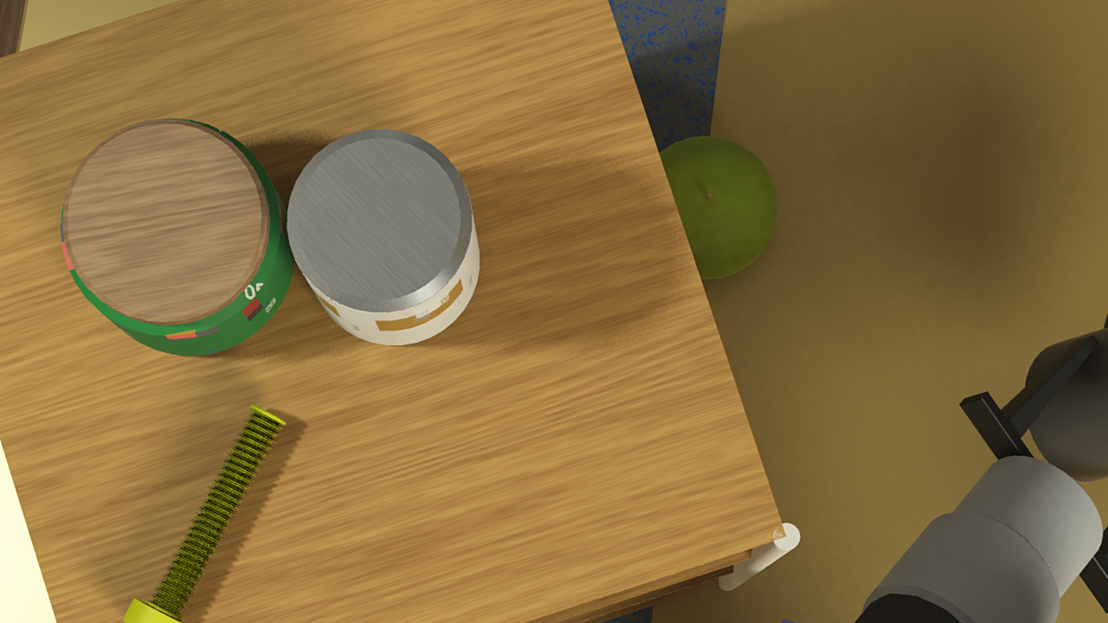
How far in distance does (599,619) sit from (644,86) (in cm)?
28.3

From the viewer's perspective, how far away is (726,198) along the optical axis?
179.1cm

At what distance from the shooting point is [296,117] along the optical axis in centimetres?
137.4

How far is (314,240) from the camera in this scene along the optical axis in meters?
1.246

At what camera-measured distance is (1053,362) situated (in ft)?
5.537

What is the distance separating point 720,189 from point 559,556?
1.545 feet

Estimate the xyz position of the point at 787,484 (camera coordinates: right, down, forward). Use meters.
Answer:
(0.122, 0.091, 1.844)

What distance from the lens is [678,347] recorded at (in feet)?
4.474

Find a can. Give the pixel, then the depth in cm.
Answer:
(385, 236), 124.6 cm

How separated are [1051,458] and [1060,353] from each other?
5.1 centimetres

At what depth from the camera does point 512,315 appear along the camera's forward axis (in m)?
1.365

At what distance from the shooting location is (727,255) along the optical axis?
1.799m

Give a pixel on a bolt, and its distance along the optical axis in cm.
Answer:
(209, 523), 133.9 cm

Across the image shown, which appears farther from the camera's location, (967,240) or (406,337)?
(967,240)

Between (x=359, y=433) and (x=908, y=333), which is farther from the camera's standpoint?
(x=908, y=333)

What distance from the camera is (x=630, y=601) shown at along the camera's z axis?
5.473ft

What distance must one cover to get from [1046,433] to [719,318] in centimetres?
21.7

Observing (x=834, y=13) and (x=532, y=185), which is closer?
(x=532, y=185)

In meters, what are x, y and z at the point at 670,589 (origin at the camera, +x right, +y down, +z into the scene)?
(0.055, 0.132, 1.669)
